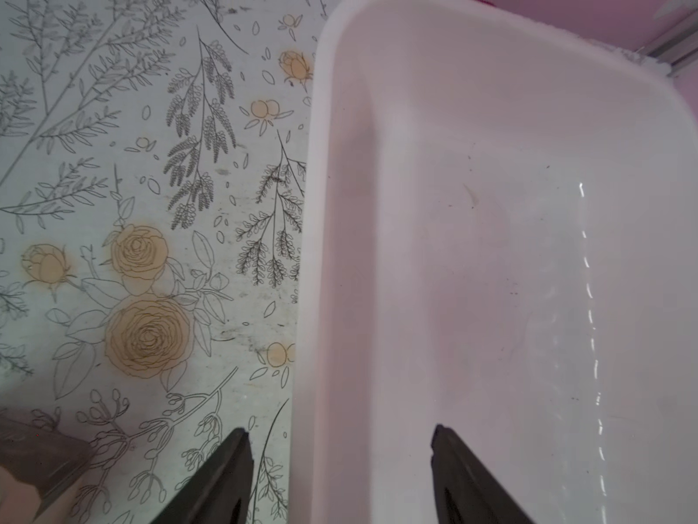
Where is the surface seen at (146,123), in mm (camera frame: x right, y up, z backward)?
(-113, 72, -163)

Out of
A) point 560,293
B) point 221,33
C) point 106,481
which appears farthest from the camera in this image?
point 560,293

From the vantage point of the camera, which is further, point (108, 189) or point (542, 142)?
point (542, 142)

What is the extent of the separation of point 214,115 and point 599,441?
1.107 ft

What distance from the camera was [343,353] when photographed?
0.174 m

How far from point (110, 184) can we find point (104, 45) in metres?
0.075

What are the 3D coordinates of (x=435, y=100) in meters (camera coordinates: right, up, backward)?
(0.062, 0.108, -0.214)

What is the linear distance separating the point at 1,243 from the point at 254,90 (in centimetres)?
14.8

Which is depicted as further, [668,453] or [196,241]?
[668,453]

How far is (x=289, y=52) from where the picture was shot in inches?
7.63

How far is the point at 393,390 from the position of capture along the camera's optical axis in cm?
17.9

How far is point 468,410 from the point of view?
192mm

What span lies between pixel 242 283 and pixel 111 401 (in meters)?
0.081

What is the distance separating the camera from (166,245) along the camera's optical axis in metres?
0.157

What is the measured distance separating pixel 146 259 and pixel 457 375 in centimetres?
19.7

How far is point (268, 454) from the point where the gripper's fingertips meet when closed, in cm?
8.7

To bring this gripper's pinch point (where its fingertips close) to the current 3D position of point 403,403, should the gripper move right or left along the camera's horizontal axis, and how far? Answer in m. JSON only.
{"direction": "right", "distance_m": 0.035}

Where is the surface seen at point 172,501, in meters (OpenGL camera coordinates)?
(-0.039, -0.050, -0.062)

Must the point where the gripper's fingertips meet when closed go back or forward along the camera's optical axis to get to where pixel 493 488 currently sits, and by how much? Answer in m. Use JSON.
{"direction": "back", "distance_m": 0.028}

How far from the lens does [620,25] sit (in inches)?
11.74

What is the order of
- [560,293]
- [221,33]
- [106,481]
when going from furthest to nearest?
[560,293] > [221,33] > [106,481]

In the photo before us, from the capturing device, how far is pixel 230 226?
16.8 cm

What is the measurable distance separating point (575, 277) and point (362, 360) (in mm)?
185

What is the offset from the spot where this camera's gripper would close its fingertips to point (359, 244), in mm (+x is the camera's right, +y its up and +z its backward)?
(8, 63, -93)

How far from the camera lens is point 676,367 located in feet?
0.615

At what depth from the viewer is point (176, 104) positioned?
169 mm

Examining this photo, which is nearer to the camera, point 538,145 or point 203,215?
point 203,215
